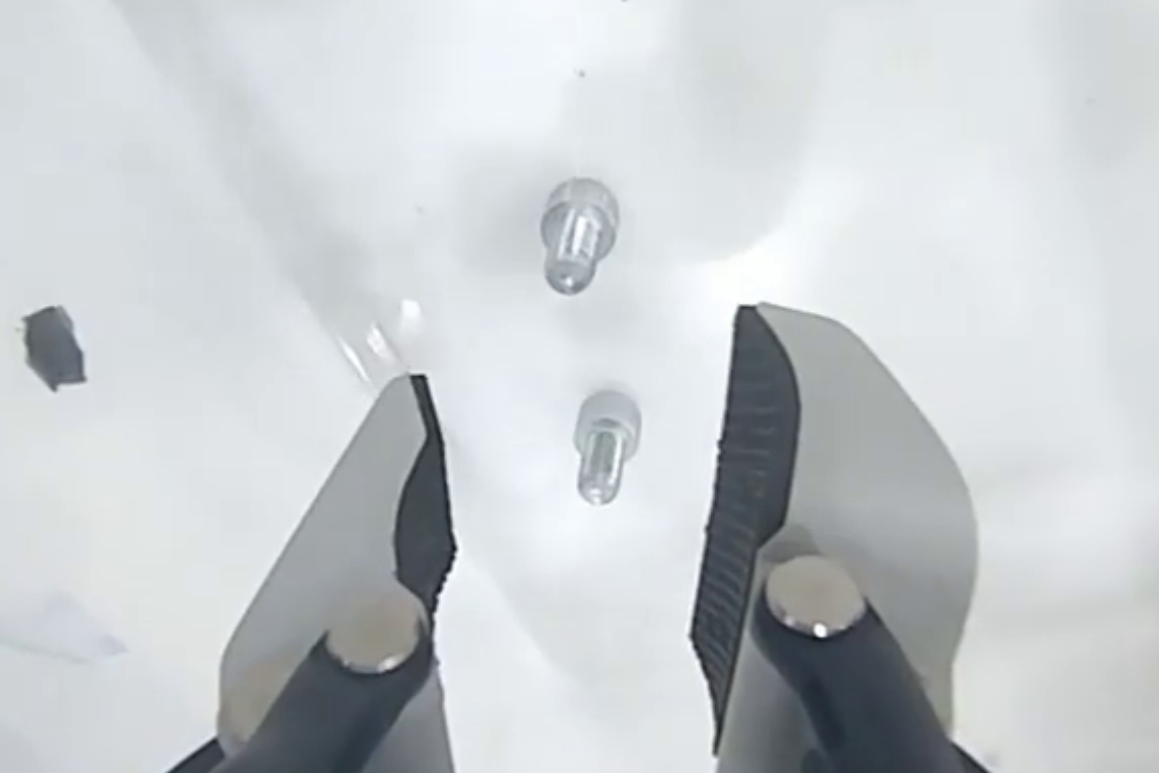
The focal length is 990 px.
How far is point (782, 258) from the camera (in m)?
0.18
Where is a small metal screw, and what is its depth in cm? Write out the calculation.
Location: (583, 222)
Endpoints: (579, 179), (579, 293)
Span in the image = 293 − 179 = 114 px
Real span ≈ 2.0 cm
Distance from the camera = focal length × real span / span in the image = 990 × 2.0 / 114 = 17.4 cm
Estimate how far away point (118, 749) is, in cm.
28.6
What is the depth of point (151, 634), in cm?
25.1
